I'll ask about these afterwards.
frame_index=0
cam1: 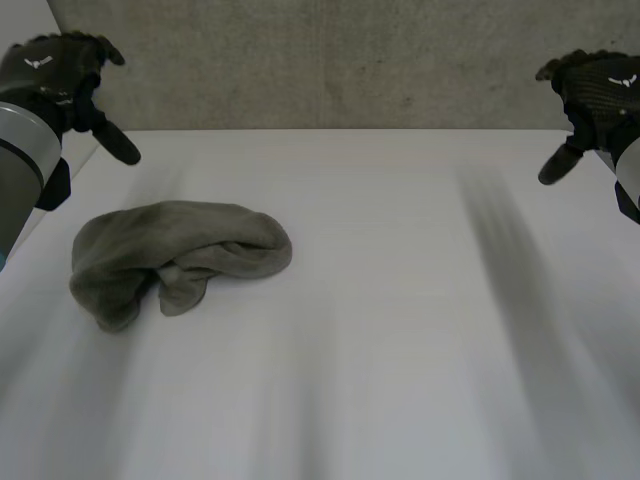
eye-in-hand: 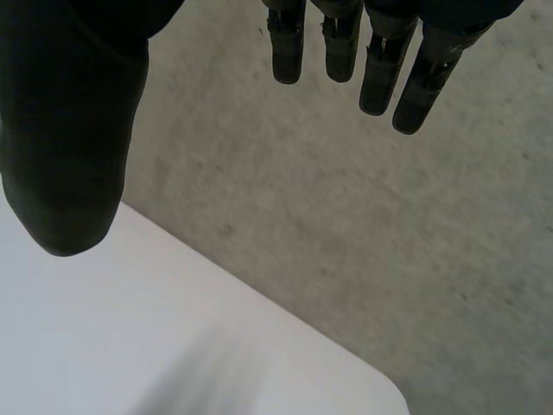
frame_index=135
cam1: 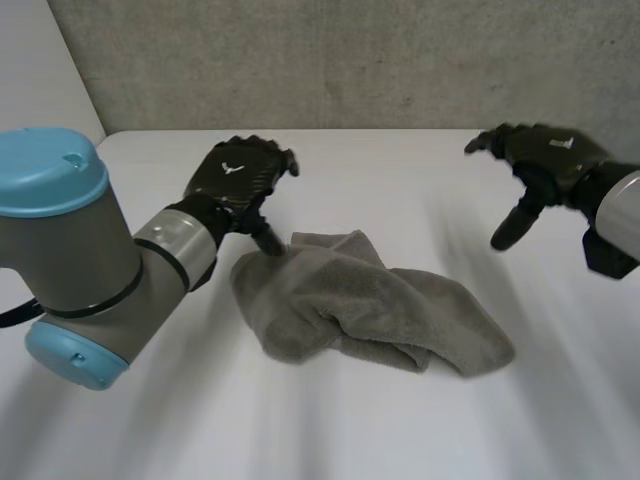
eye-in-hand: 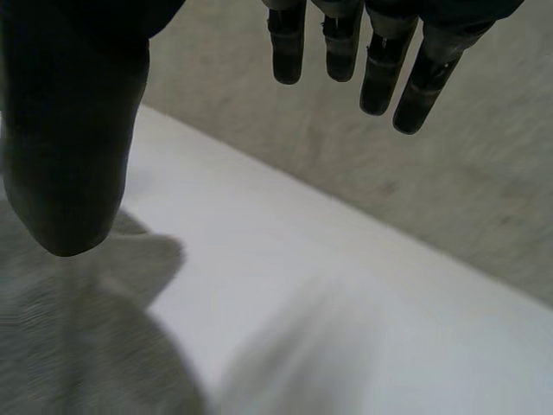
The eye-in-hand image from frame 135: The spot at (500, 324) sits 49.0 centimeters from the camera.
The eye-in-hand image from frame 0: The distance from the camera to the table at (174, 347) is 42.9 centimeters.
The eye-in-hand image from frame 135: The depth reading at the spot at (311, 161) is 73.3 centimeters.
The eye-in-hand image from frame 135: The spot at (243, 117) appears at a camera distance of 79.1 centimeters.
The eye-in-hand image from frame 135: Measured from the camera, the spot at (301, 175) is 75.4 centimeters away.
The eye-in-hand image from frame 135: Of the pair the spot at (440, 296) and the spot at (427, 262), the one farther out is the spot at (427, 262).
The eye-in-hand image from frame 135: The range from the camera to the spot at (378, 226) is 66.1 centimeters.
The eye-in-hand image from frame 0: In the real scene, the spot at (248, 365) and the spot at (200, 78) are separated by 50.5 centimeters, point to point.
